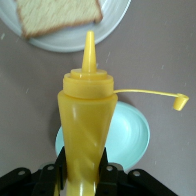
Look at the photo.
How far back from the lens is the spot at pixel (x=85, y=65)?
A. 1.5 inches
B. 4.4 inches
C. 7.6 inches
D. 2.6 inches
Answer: B.
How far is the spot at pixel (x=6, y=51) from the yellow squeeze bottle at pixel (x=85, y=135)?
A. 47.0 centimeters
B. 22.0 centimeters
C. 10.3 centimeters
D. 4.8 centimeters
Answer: B.
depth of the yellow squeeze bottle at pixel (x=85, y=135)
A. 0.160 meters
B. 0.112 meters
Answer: B.
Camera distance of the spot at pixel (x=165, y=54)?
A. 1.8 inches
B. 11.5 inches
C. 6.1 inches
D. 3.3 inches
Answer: B.
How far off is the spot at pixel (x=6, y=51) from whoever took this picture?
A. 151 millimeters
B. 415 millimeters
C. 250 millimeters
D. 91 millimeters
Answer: C.
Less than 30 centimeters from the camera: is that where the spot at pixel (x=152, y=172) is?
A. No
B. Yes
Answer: A.
